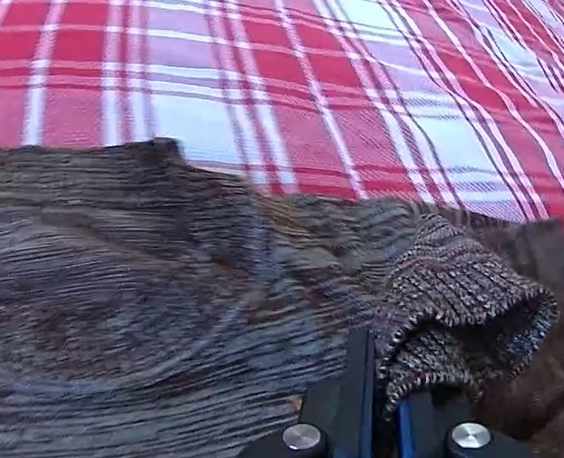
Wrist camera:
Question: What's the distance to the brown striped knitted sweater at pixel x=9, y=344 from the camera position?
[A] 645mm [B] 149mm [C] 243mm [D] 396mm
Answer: [B]

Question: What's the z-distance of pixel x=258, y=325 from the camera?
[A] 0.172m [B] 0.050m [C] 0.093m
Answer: [A]

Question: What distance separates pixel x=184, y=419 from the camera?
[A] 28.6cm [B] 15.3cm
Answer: [B]

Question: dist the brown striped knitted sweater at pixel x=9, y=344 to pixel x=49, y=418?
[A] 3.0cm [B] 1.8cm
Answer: [A]

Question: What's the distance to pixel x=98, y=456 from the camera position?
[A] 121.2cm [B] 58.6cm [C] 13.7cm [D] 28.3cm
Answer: [C]

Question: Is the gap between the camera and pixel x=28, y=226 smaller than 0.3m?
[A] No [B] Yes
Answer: [B]

